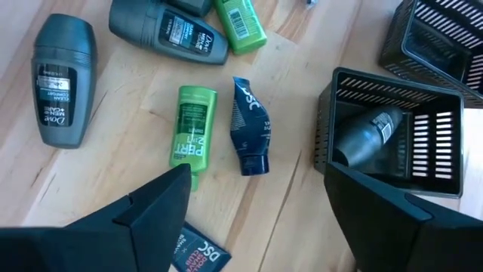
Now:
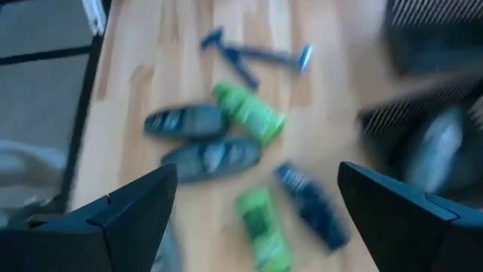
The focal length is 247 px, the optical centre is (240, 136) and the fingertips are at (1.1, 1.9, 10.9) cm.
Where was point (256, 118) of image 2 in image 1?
[240, 19]
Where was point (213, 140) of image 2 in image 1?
[186, 15]
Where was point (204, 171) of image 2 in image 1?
[162, 38]
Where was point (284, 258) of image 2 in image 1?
[203, 160]
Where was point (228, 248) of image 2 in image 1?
[149, 130]
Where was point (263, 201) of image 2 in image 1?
[205, 102]
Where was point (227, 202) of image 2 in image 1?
[168, 88]
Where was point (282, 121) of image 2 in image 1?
[265, 39]
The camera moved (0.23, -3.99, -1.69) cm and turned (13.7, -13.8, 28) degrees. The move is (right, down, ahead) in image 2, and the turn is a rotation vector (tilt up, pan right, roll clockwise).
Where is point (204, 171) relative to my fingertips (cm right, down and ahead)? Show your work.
Same point in image 1: (162, 38)
Lens distortion: small
With the camera's turn undone = (162, 38) rotated by (-13.7, 13.8, -28) degrees = (205, 132)
Disparity in y = 132 − 171 = -39 px
Pixels from centre = 132 − 136 = -4 px
Depth = (focal length × move down − pixels from centre × move ahead) / disparity = (247 × (-3.99) − (-4) × (-1.69)) / (-39) = (-985.53 − 6.76) / (-39) = -992.29 / (-39) = 25.4 cm
Right of the camera = (x − centre x) × depth / focal length = (204 − 240) × 25.4 / 247 = -3.7 cm
Down from the camera = (y − centre y) × depth / focal length = (171 − 136) × 25.4 / 247 = 3.6 cm
Offset = (right, down, depth) − fingertips = (-3.7, 3.6, 25.4) − (1.1, 1.9, 10.9) = (-4.8, 1.7, 14.5) cm
Between the fingers? no
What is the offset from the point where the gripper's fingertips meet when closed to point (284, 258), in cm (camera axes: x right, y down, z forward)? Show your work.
Same point in image 1: (203, 160)
Lens distortion: small
With the camera's turn undone = (203, 160) rotated by (-13.7, 13.8, -28) degrees = (292, 221)
Disparity in y = 221 − 258 = -37 px
Pixels from centre = 221 − 136 = 85 px
Depth = (focal length × move down − pixels from centre × move ahead) / disparity = (247 × (-3.99) − 85 × (-1.69)) / (-37) = (-985.53 − (-143.65)) / (-37) = -841.88 / (-37) = 22.8 cm
Right of the camera = (x − centre x) × depth / focal length = (284 − 240) × 22.8 / 247 = 4.1 cm
Down from the camera = (y − centre y) × depth / focal length = (258 − 136) × 22.8 / 247 = 11.3 cm
Offset = (right, down, depth) − fingertips = (4.1, 11.3, 22.8) − (1.1, 1.9, 10.9) = (3.0, 9.4, 11.9) cm
Between the fingers? no
